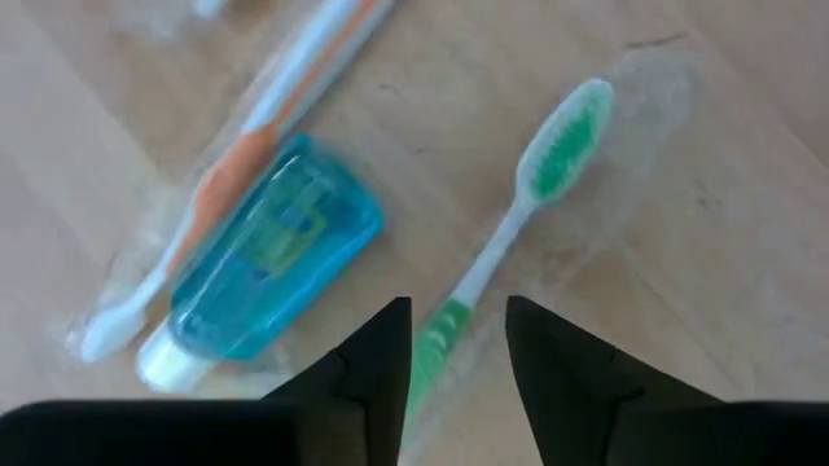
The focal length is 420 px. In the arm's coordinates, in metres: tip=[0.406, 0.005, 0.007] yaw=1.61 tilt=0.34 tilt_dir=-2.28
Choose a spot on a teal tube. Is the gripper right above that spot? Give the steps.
Teal tube: pixel (266, 253)
Going straight down, the gripper lands at: (466, 293)
Error right in the picture ≈ -0.059 m
Error up in the picture ≈ 0.013 m
Picture right, in the arm's axes = (cos(yaw), sin(yaw)) = (cos(1.61), sin(1.61)) = (-0.039, 0.999)
Picture up, in the arm's axes = (-sin(yaw), cos(yaw)) = (-0.999, -0.039)
Move = error right * picture right + error up * picture up = -0.059 * (-0.039, 0.999) + 0.013 * (-0.999, -0.039) = (-0.011, -0.059) m
Goal = tip + move = (0.406, 0.005) + (-0.011, -0.059) = (0.395, -0.054) m
Length of the move = sqrt((-0.011)^2 + (-0.059)^2) = 0.060 m
Lined up (within 0.02 m)? 0.060 >= 0.02, so no
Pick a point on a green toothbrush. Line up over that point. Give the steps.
Green toothbrush: pixel (520, 221)
Going straight down, the gripper lands at: (466, 293)
Error right in the picture ≈ 0.015 m
Error up in the picture ≈ 0.022 m
Picture right, in the arm's axes = (cos(yaw), sin(yaw)) = (cos(1.61), sin(1.61)) = (-0.039, 0.999)
Picture up, in the arm's axes = (-sin(yaw), cos(yaw)) = (-0.999, -0.039)
Move = error right * picture right + error up * picture up = 0.015 * (-0.039, 0.999) + 0.022 * (-0.999, -0.039) = (-0.023, 0.014) m
Goal = tip + move = (0.406, 0.005) + (-0.023, 0.014) = (0.383, 0.019) m
Length of the move = sqrt((-0.023)^2 + 0.014^2) = 0.027 m
Lined up before moving (within 0.02 m)? 0.027 >= 0.02, so no
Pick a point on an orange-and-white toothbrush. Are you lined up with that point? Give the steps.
Orange-and-white toothbrush: pixel (246, 136)
Going straight down, the gripper lands at: (466, 293)
Error right in the picture ≈ -0.069 m
Error up in the picture ≈ 0.049 m
Picture right, in the arm's axes = (cos(yaw), sin(yaw)) = (cos(1.61), sin(1.61)) = (-0.039, 0.999)
Picture up, in the arm's axes = (-sin(yaw), cos(yaw)) = (-0.999, -0.039)
Move = error right * picture right + error up * picture up = -0.069 * (-0.039, 0.999) + 0.049 * (-0.999, -0.039) = (-0.046, -0.071) m
Goal = tip + move = (0.406, 0.005) + (-0.046, -0.071) = (0.360, -0.066) m
Length of the move = sqrt((-0.046)^2 + (-0.071)^2) = 0.085 m
Lined up (within 0.02 m)? 0.085 >= 0.02, so no
